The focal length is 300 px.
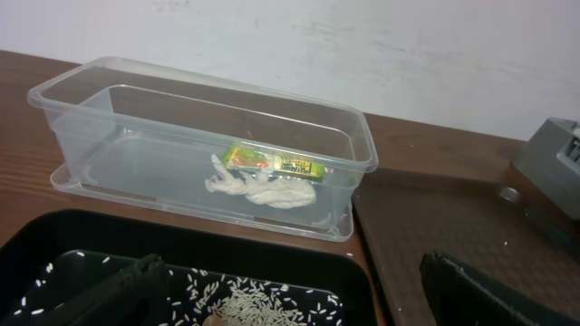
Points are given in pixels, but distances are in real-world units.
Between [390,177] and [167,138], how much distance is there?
308 mm

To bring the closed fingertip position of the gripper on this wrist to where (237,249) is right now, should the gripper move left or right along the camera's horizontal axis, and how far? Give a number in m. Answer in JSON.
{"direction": "left", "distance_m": 0.045}

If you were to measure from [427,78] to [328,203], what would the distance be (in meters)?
0.42

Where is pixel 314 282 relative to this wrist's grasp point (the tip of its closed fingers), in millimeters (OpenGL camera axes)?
(21, -71, -164)

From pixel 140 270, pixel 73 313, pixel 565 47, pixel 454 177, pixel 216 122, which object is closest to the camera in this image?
pixel 73 313

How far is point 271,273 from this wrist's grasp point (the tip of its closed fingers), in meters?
0.17

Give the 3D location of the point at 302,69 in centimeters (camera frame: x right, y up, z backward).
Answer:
(1.9, 18.2, -56.8)

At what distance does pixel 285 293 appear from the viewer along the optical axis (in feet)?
0.83

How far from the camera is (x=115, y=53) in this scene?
1.772ft

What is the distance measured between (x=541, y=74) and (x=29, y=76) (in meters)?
0.94

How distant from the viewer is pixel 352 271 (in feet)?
0.81

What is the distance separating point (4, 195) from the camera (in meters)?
0.28

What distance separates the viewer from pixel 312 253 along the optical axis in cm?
24.6

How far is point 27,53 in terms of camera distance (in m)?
0.54

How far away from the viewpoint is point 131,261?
9.82 inches

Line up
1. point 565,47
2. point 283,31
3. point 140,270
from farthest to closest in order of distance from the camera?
point 565,47 > point 283,31 > point 140,270

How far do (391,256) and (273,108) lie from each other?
0.724 ft

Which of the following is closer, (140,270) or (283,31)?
(140,270)

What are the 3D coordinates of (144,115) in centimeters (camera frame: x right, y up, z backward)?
(-19.4, 6.3, -38.4)

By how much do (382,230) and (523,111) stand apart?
0.53 m

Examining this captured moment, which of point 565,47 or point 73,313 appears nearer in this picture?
point 73,313

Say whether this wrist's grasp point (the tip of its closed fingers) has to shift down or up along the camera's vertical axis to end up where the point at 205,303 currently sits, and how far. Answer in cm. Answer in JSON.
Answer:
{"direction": "down", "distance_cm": 7.8}

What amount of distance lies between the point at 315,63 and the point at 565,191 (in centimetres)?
46.5

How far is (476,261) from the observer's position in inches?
12.99

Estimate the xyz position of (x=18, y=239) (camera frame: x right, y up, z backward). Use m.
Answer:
(-0.192, -0.053, -0.205)

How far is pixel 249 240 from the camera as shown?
245 mm
